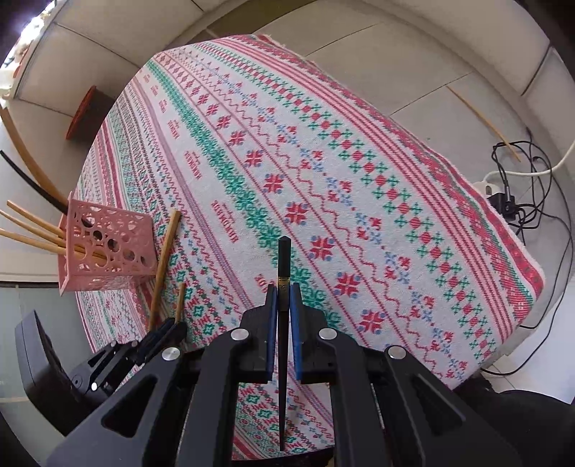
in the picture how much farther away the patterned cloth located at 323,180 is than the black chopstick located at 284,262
2.4 centimetres

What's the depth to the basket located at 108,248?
14.9 centimetres

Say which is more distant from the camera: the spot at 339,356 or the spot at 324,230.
The spot at 324,230

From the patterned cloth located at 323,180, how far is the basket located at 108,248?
18.6 centimetres

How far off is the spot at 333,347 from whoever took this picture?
6.7 centimetres

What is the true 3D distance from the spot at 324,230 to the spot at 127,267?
17.2 centimetres

